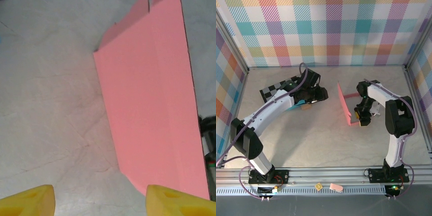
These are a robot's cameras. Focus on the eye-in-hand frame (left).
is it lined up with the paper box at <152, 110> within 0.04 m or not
no
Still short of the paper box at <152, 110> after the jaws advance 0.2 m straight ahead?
no
